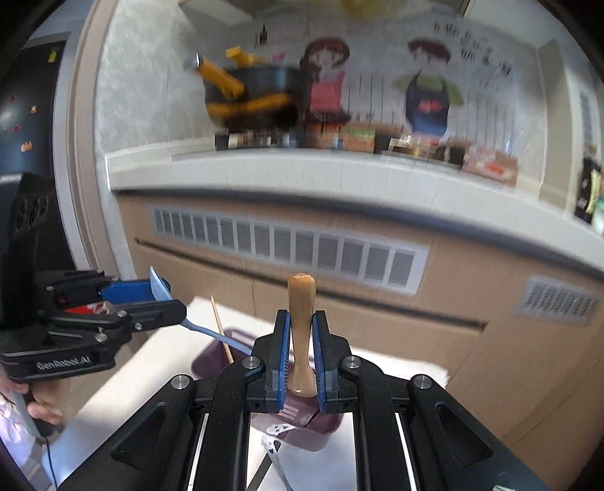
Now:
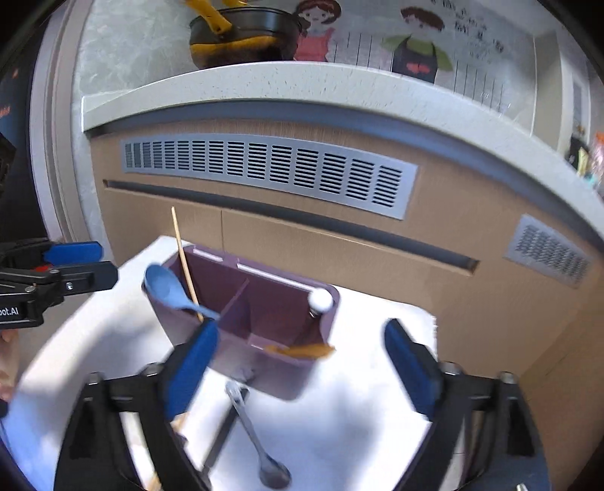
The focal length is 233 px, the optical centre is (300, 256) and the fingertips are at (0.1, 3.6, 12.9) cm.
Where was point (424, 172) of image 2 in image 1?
[435, 251]
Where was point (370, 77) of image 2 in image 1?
[382, 171]
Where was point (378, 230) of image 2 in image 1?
[393, 304]
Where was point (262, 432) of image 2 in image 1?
[290, 474]
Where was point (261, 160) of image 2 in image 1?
[286, 244]
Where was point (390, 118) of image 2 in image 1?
[403, 211]
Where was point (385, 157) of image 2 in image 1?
[400, 240]
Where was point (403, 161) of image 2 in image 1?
[416, 243]
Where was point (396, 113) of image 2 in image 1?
[408, 205]
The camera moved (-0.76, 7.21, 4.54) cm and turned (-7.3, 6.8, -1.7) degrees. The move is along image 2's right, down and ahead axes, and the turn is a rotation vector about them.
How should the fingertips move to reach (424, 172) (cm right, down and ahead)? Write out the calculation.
In image 1: (435, 251)
Lens distortion: too large to triangulate
Depth by eye ≈ 25.7 cm
Right of the camera ≈ 16.0 cm
Down from the camera ≈ -10.9 cm
From the fingertips = (right, down, depth) - fingertips = (16.0, -10.9, 25.7) - (0.1, 3.6, 12.9) = (15.9, -14.5, 12.8) cm
Between the fingers? no
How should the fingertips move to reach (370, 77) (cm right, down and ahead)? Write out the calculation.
In image 1: (382, 171)
Lens distortion: too large to triangulate
Depth by eye ≈ 19.6 cm
Right of the camera ≈ 7.9 cm
Down from the camera ≈ -20.2 cm
From the fingertips = (right, down, depth) - fingertips = (7.9, -20.2, 19.6) - (0.1, 3.6, 12.9) = (7.8, -23.8, 6.7) cm
Between the fingers? no
